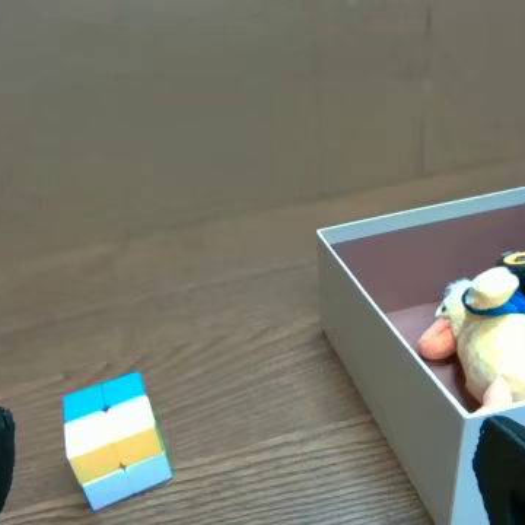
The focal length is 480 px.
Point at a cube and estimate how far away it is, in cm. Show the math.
Position in the image: (115, 449)
Edge pixels: (93, 387), (131, 494)
Apparent size = √((131 − 93)² + (494 − 387)²) = 114 px
Physical size ≈ 6.6 cm
Distance = focal length × physical size ÷ apparent size = 480 × 6.6 ÷ 114 = 27.8 cm
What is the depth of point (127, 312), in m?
0.458
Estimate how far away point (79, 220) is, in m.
0.590
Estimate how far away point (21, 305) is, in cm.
49.7
